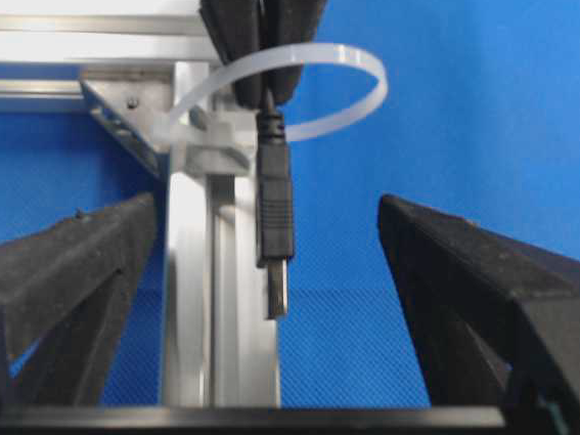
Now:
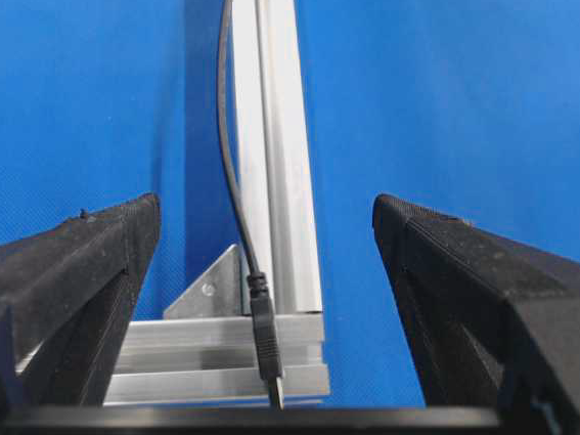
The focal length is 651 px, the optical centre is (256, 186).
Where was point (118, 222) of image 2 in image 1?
on the gripper
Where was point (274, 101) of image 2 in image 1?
out of view
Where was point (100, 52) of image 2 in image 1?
out of view
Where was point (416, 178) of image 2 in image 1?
out of view
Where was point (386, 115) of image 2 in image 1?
out of view
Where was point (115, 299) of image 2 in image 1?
on the gripper
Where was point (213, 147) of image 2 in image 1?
out of view
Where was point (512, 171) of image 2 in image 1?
out of view
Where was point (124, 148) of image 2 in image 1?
out of view
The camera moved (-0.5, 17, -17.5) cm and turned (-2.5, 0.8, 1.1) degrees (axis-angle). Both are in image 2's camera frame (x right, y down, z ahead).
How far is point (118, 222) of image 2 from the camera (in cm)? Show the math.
Match in image 1: it moves with the camera, so can't triangulate
Depth by eye: about 12.4 cm
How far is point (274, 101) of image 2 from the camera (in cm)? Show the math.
Match in image 1: out of view, so can't triangulate
Depth by eye: about 29.8 cm
